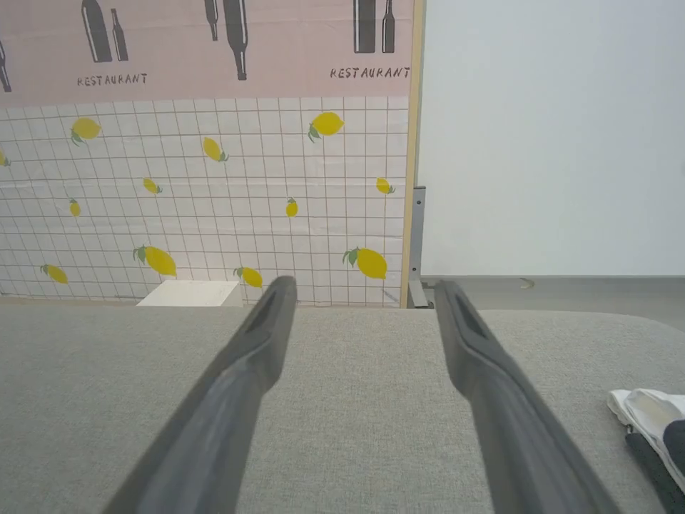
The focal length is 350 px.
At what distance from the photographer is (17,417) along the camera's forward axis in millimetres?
290

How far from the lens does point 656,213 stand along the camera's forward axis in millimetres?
992

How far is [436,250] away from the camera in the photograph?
1.099m

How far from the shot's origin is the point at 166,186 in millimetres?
904

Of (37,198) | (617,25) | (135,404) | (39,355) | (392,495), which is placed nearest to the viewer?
(392,495)

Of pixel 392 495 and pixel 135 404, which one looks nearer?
pixel 392 495

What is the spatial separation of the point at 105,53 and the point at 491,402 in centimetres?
103.6

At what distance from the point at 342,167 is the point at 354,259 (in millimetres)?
245

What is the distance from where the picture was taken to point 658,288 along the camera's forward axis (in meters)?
1.127

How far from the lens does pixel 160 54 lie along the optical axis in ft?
2.558

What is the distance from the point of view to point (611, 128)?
35.91 inches

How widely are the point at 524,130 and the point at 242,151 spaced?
749mm

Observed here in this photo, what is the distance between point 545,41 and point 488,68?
0.149m

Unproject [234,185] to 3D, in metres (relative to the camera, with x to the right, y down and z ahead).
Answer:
(-0.270, -0.180, 0.888)

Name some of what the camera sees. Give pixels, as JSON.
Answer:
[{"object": "pink band", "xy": [146, 42]}]

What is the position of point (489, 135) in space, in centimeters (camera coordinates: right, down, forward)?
(40.6, -33.5, 95.0)

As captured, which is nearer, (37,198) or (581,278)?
(37,198)

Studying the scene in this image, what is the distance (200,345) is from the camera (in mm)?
381
